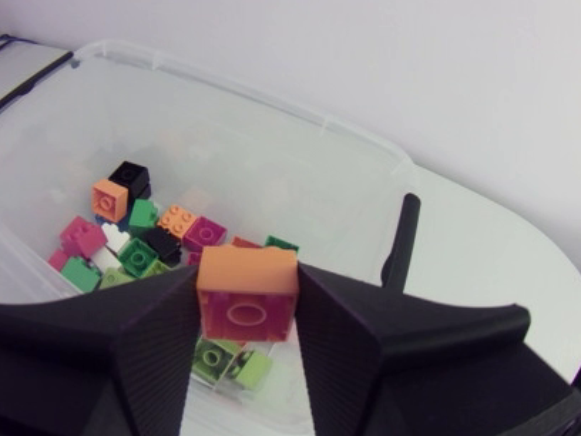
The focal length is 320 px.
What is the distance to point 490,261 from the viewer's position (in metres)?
0.41

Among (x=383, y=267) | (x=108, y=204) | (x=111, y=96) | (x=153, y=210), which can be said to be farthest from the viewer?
(x=153, y=210)

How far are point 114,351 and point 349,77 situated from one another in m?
0.45

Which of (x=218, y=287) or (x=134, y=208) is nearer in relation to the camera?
(x=218, y=287)

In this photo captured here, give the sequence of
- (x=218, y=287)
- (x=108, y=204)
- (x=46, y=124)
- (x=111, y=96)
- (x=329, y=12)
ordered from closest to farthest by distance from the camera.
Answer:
(x=218, y=287) → (x=46, y=124) → (x=111, y=96) → (x=108, y=204) → (x=329, y=12)

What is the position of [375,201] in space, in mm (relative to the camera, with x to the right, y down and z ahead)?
(60, -11, 222)

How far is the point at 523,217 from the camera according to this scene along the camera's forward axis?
502 millimetres

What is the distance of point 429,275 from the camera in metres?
0.37

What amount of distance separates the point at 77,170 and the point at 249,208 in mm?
171

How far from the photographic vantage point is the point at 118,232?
0.906ft

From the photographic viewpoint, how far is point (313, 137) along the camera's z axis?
0.723 feet

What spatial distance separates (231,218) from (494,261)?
381mm

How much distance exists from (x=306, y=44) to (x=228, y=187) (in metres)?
0.25

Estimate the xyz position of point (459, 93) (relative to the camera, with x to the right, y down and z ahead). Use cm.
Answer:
(24.0, -16.4, 38.4)

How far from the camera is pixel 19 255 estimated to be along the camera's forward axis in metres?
0.11

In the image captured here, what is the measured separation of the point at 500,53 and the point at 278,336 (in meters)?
0.43

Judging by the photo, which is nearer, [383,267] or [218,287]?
[218,287]

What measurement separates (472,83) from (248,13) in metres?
0.32

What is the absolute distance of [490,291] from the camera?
1.242ft

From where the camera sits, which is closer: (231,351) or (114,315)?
(114,315)

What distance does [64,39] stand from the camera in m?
0.47

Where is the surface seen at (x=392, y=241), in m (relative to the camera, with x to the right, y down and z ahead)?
(0.052, 0.013, 0.160)

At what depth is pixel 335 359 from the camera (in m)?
0.06
